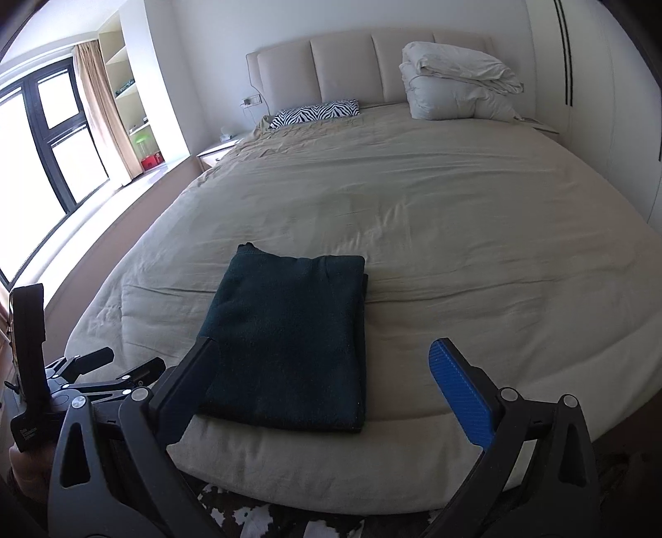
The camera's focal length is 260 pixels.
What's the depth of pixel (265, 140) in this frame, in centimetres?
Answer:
161.0 centimetres
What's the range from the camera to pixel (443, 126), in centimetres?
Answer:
130.0 centimetres
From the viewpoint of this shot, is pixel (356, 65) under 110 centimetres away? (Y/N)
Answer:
N
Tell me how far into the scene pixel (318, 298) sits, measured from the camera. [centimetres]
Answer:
53.3 centimetres
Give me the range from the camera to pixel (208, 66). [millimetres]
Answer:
1761 millimetres
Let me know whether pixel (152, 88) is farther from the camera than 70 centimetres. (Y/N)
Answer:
Y
